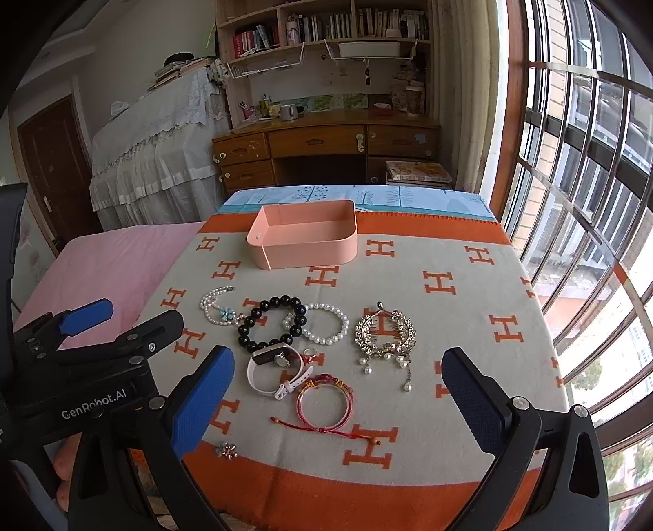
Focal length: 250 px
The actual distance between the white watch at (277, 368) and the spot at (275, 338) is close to 4.2 centimeters.
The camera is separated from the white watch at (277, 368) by 27.4 centimeters.
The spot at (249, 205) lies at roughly 57.1 centimeters from the camera.
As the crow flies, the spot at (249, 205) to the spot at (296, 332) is 40.8 centimeters.
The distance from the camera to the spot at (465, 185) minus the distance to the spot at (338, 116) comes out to -42.2 centimeters.
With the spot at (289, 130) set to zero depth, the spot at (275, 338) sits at -75.1 centimeters.
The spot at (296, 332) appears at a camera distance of 29.2 centimeters.
